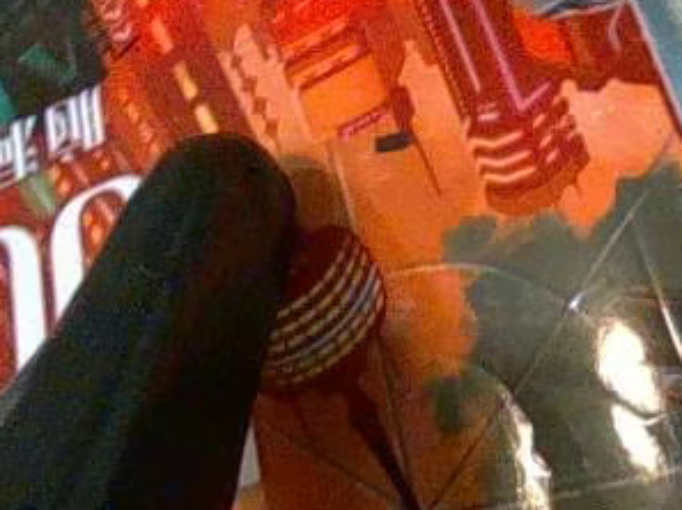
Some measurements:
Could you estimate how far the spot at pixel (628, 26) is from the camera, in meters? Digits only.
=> 0.093
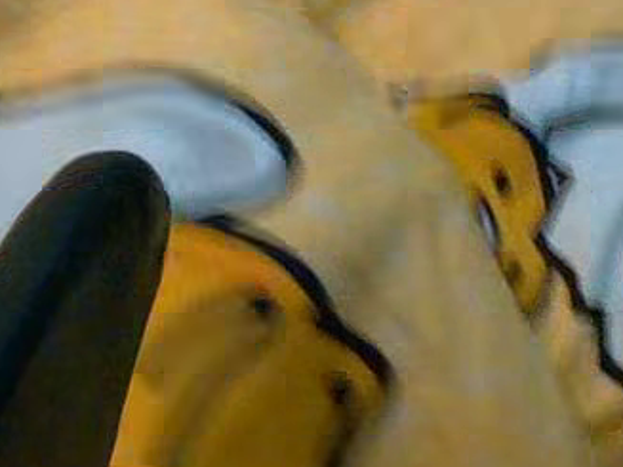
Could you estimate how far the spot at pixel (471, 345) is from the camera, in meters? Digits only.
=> 0.239
